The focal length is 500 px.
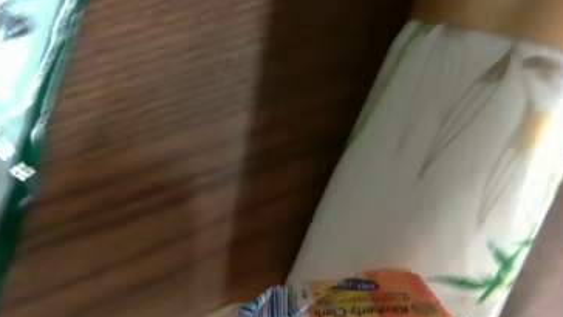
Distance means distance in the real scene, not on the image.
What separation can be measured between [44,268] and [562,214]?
0.654 ft

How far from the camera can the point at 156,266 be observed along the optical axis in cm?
12.9

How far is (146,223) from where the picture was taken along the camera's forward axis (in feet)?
0.410

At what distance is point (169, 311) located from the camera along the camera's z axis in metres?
0.134

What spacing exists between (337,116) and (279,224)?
0.035m

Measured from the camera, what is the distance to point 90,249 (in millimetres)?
119

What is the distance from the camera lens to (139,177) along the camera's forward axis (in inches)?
4.80

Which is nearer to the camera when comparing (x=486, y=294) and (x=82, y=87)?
(x=82, y=87)

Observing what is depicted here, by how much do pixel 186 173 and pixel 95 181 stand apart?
0.077 ft

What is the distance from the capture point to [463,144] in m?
0.123

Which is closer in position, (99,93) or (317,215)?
(99,93)

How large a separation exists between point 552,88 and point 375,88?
1.54 inches

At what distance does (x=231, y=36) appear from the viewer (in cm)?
12.8

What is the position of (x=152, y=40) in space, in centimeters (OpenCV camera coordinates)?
(-3.0, -2.7, 11.7)

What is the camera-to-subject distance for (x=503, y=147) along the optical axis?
0.121 m

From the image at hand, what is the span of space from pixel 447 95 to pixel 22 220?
0.338 ft

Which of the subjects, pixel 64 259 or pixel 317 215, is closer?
pixel 64 259

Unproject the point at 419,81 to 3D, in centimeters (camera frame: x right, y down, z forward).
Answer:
(3.2, -1.8, 12.8)

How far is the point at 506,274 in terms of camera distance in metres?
0.134

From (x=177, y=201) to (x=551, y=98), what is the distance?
0.089 meters

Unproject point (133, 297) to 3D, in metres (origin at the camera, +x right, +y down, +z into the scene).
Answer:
(-0.039, 0.037, 0.127)
